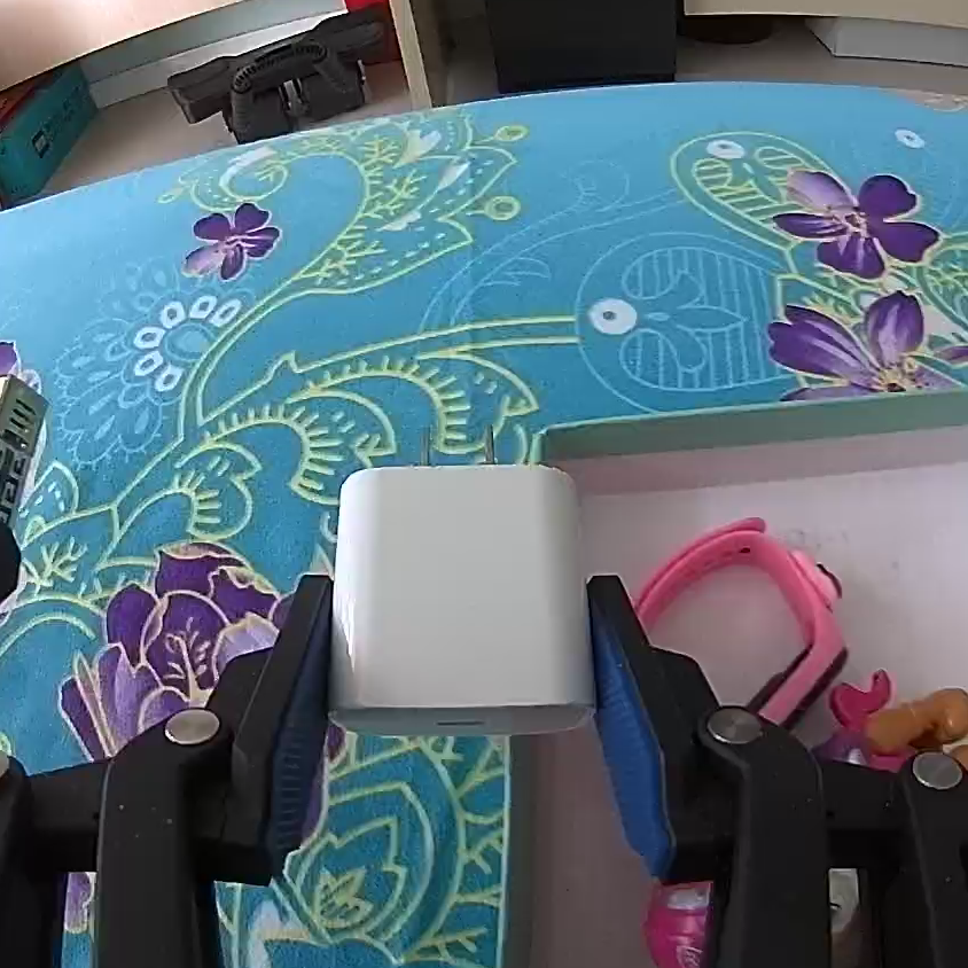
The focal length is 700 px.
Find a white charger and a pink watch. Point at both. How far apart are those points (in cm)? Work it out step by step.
White charger: pixel (459, 580), depth ~ 10.7 cm
Pink watch: pixel (810, 591), depth ~ 14.3 cm
Offset across the image ~ 8.2 cm
Depth offset = 14.3 - 10.7 = 3.6 cm
Distance = sqrt(offset across the image**2 + depth offset**2) = sqrt(8.2**2 + 3.6**2) = 9.0 cm
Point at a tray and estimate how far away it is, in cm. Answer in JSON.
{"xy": [880, 488], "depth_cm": 16.8}
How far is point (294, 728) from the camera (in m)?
0.084
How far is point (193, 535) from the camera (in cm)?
20.4
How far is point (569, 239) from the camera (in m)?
0.242
